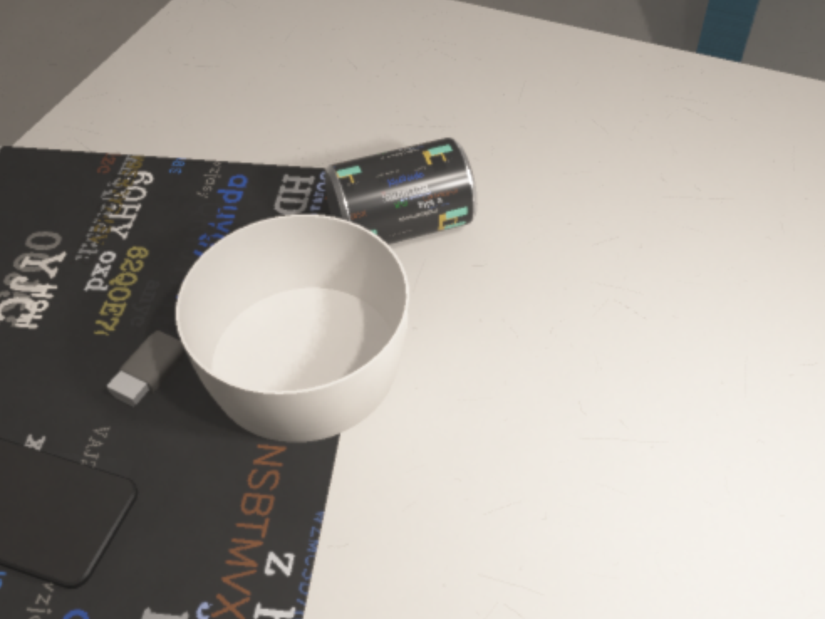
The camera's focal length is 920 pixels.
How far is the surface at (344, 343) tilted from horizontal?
0°
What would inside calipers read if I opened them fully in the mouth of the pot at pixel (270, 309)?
15.5 cm
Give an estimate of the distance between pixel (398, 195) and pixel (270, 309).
13.3 cm
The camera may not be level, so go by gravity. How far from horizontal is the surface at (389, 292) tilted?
82°
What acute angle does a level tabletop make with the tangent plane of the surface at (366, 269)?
82°
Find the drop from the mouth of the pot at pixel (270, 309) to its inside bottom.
7.1 cm
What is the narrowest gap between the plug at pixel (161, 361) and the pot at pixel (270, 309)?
1.6 cm
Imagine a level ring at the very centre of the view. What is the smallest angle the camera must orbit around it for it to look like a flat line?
51°
